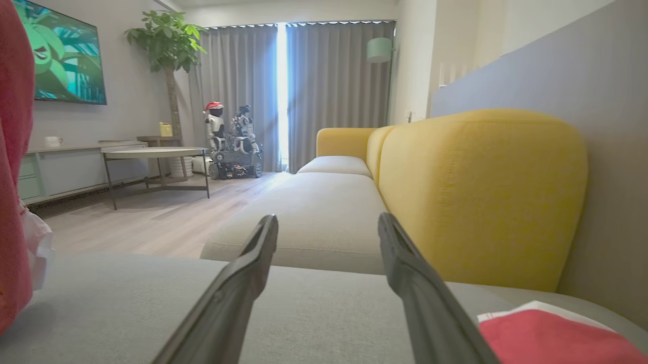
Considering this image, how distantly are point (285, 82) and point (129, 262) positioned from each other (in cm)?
365.7

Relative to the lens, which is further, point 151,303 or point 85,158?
point 85,158

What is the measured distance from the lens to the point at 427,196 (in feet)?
1.87

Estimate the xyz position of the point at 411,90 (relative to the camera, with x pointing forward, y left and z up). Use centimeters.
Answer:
(215.1, -76.2, 97.8)

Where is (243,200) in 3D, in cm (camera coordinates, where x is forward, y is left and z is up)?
(228.0, 73.5, 1.5)

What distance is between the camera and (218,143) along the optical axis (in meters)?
3.58

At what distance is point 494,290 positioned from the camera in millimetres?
423

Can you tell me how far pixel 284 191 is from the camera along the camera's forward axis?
1.11 m

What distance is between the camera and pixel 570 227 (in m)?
0.49

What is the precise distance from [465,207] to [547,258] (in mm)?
212

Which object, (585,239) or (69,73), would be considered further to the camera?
(69,73)

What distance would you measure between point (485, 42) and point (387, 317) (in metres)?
1.82

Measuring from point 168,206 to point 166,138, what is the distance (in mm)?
1076

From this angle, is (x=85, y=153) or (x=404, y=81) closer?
(x=85, y=153)

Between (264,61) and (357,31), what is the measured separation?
53.59 inches

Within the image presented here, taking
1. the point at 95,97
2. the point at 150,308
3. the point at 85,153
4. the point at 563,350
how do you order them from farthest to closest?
1. the point at 95,97
2. the point at 85,153
3. the point at 150,308
4. the point at 563,350

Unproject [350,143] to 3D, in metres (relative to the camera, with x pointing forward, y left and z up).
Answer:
(2.847, -0.302, 0.673)

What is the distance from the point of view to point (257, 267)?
0.08 meters

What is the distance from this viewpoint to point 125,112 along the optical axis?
106.43 inches

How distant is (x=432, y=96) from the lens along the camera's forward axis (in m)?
1.66

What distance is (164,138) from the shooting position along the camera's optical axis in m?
2.71

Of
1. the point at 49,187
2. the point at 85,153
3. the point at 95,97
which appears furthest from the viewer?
the point at 95,97

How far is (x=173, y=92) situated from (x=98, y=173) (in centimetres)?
148.8
